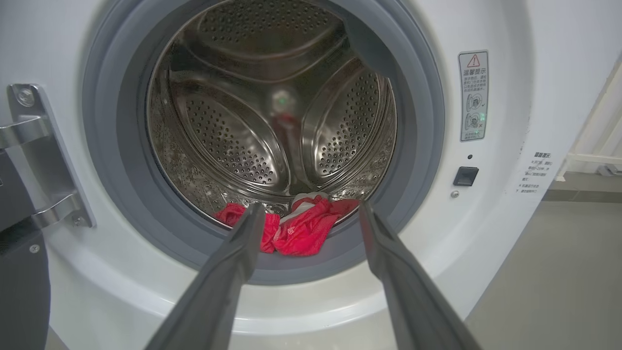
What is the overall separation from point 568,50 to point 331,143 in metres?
0.441

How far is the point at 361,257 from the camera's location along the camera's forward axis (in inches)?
11.71

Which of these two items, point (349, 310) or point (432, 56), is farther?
point (349, 310)

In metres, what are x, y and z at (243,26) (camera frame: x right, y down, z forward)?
(-0.136, -0.326, 0.474)

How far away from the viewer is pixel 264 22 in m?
0.472

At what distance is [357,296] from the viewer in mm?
331

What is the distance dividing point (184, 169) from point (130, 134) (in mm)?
310

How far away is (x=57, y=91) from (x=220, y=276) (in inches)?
9.33

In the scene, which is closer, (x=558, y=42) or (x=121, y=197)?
(x=558, y=42)

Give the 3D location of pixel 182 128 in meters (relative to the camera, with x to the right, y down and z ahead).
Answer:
(-0.305, -0.140, 0.560)

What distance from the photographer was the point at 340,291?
1.069 ft

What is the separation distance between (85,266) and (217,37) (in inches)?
18.03

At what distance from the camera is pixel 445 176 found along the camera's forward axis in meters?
0.251

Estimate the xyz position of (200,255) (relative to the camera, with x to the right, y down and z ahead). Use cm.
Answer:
(-13.0, 8.1, 27.9)

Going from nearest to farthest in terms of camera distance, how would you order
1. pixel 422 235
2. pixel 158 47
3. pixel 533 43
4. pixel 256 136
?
pixel 533 43 < pixel 158 47 < pixel 422 235 < pixel 256 136

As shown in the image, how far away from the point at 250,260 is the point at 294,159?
539mm

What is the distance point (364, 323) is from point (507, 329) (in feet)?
1.763

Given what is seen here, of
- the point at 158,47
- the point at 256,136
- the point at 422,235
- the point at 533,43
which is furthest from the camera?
the point at 256,136

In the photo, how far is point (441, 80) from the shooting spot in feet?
0.670

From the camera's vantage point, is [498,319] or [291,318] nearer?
[291,318]

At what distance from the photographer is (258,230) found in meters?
0.094

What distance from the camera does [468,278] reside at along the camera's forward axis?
1.011 feet

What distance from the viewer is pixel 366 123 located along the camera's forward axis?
0.569 metres
